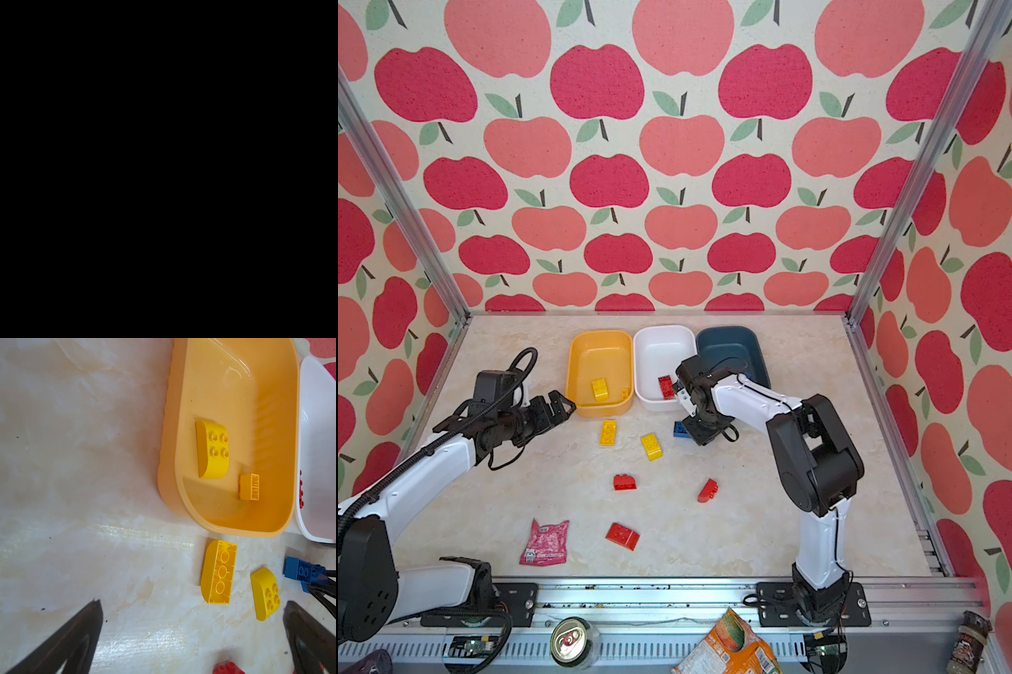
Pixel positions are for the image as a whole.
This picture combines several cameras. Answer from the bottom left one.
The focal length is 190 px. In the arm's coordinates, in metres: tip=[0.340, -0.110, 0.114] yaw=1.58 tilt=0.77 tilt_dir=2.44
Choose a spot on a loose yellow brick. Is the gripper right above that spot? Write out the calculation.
Loose yellow brick: at (217, 573)
Where the gripper would land: (132, 567)
Offset right in the picture ~ 0.090 m
Offset up in the picture ~ -0.014 m
Picture right, in the arm's axes = (cos(yaw), sin(yaw)) = (cos(1.58), sin(1.58)) = (-0.009, 1.000)
Picture up, in the arm's axes = (-sin(yaw), cos(yaw)) = (-1.000, -0.009)
Move = offset right * picture right + offset up * picture up = 0.090 * (-0.009, 1.000) + (-0.014) * (-1.000, -0.009) = (0.013, 0.090) m
Target = tip + move = (0.340, -0.110) + (0.013, 0.090) = (0.353, -0.020) m
Length of the move = sqrt(0.013**2 + 0.090**2) = 0.091 m
Lined up (within 0.02 m)? 0.091 >= 0.02, so no
